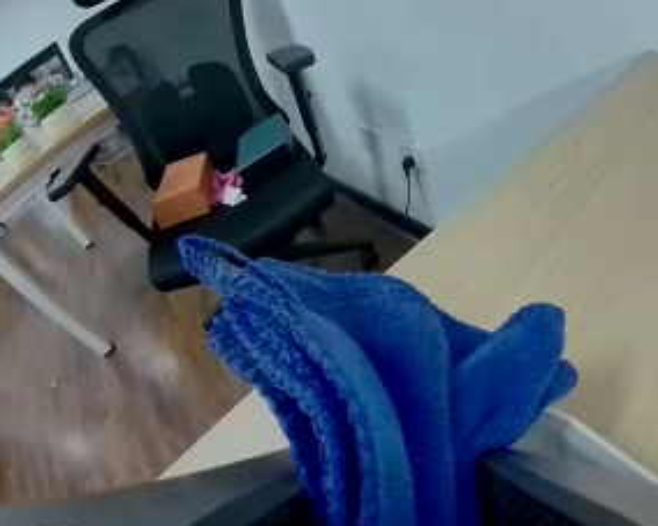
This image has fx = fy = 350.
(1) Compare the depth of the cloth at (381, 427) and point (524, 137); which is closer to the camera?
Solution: The cloth at (381, 427).
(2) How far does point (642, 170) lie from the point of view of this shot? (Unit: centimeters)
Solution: ~17.7 centimeters.
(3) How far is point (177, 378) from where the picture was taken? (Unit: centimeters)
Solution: ~123.8 centimeters.
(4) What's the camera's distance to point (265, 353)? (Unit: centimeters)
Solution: ~9.3 centimeters.
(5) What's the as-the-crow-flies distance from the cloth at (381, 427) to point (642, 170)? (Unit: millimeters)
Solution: ~252 millimeters.
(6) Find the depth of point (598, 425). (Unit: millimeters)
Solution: ~104 millimeters.
